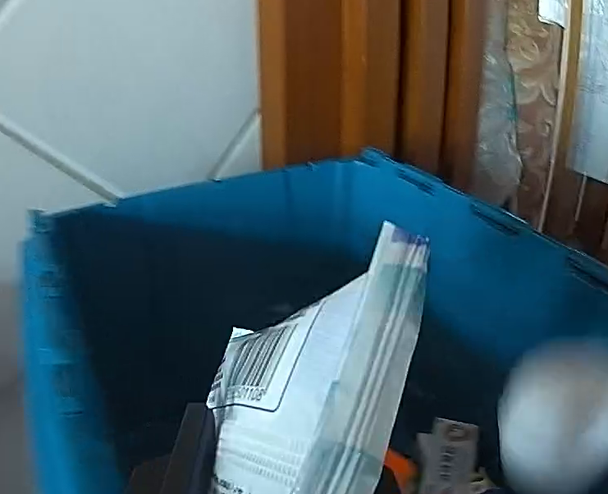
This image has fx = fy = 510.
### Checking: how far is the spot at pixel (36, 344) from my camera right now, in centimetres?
27.2 centimetres from the camera.

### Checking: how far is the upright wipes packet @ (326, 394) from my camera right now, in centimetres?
8.5 centimetres from the camera.

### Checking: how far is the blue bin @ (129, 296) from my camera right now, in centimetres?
51.8 centimetres from the camera.

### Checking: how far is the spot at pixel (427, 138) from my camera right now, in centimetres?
89.1 centimetres from the camera.

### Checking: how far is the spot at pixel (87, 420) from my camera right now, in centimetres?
21.5 centimetres from the camera.

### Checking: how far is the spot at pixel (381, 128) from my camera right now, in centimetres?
79.8 centimetres from the camera.

